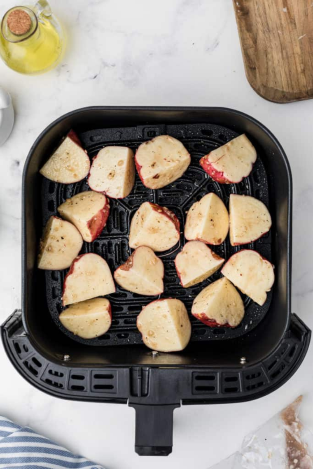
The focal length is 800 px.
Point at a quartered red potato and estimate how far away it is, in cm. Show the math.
Location: (251, 274)
Opposite edges: (233, 255), (266, 292)
Apparent size = sqrt((266 - 233)^2 + (292 - 255)^2) = 50 px
Physical size: about 4.5 cm
Distance from the camera = focal length * physical size / apparent size = 800 * 4.5 / 50 = 72.0 cm
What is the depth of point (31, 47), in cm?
71.3
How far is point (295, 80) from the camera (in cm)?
74.4
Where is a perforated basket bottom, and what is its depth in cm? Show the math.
Location: (178, 206)
Opposite edges: (117, 343), (194, 126)
Apparent size = sqrt((194 - 117)^2 + (343 - 126)^2) = 230 px
Physical size: about 21.3 cm
Distance from the camera = focal length * physical size / apparent size = 800 * 21.3 / 230 = 74.1 cm
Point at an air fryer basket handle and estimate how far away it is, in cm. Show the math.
Location: (154, 429)
Opposite edges: (152, 455), (155, 405)
Apparent size = sqrt((155 - 152)^2 + (455 - 405)^2) = 50 px
Physical size: about 4.2 cm
Distance from the camera = focal length * physical size / apparent size = 800 * 4.2 / 50 = 67.2 cm
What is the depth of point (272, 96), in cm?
74.4
